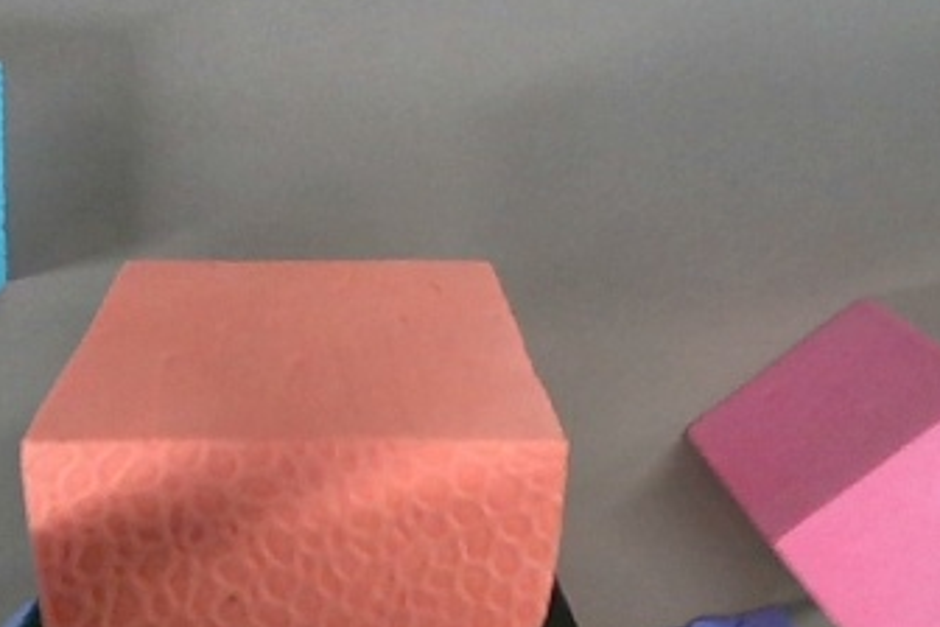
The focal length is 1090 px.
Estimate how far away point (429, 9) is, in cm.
26.8
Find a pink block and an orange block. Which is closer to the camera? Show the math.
Pink block: at (885, 466), depth: about 23.2 cm
Orange block: at (295, 466), depth: about 11.7 cm
Depths: 11.7 < 23.2
Closer: orange block
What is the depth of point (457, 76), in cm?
27.1
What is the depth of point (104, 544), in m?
0.118
